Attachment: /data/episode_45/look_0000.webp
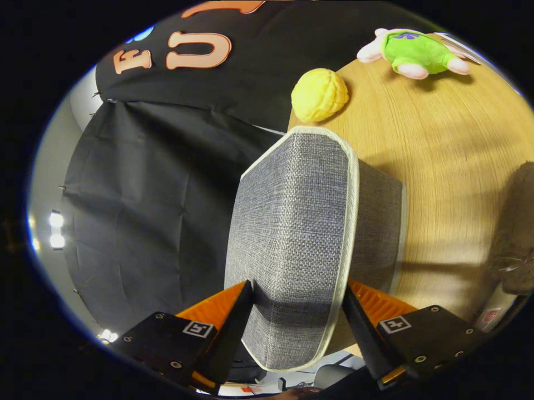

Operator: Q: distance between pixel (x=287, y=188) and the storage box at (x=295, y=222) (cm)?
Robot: Just about 2.6 cm.
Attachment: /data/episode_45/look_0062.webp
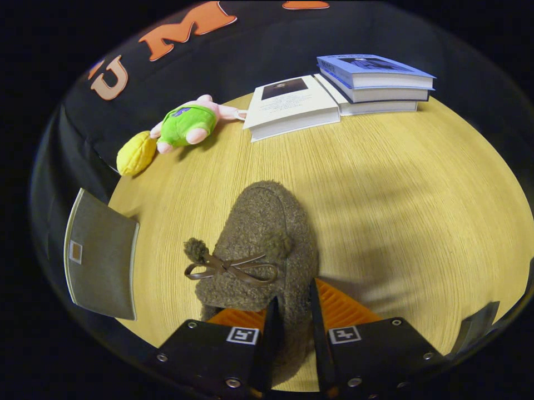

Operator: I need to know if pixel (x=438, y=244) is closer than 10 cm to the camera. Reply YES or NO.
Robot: NO.
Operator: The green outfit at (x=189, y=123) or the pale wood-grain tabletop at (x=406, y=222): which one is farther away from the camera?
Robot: Looks like the green outfit.
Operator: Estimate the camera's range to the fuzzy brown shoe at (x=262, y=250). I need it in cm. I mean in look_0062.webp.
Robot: Depth: 13.4 cm.
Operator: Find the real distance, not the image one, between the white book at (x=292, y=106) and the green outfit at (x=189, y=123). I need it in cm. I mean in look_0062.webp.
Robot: About 21.3 cm apart.
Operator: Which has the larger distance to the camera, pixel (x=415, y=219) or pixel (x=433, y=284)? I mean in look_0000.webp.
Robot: pixel (x=415, y=219)
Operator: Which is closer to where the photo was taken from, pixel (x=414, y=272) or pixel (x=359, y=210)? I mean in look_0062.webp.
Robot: Looks like pixel (x=414, y=272).
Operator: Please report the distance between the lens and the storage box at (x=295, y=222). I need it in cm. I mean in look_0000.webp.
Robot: Depth: 11.1 cm.
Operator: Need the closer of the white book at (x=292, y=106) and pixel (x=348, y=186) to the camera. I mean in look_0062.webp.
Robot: Pixel (x=348, y=186) is closest.
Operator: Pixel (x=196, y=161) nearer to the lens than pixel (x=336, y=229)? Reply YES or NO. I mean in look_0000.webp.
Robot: NO.
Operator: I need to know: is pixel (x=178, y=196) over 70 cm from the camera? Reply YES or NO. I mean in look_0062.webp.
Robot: NO.
